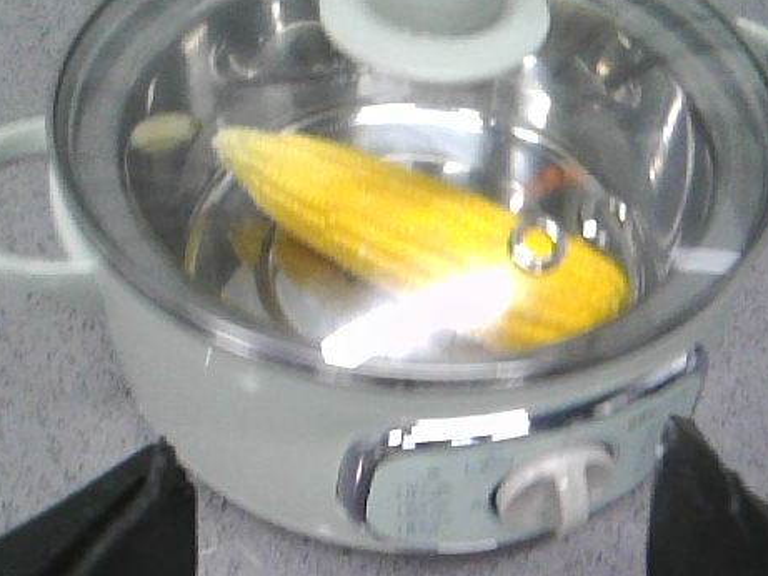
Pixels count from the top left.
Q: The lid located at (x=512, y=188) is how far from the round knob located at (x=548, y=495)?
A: 15.8 centimeters.
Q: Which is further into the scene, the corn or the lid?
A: The lid.
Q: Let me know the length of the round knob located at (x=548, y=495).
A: 3.8 centimeters.
